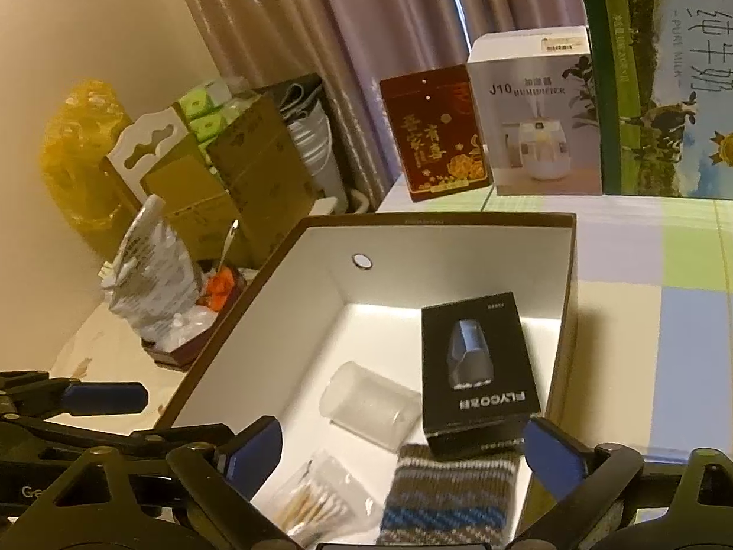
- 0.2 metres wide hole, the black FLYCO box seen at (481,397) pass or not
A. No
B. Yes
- B
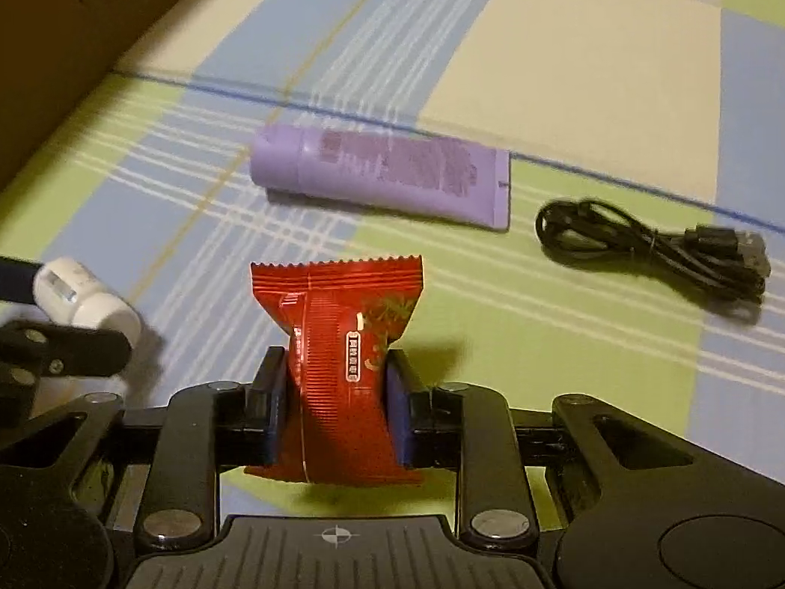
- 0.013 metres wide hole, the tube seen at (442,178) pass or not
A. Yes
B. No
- B
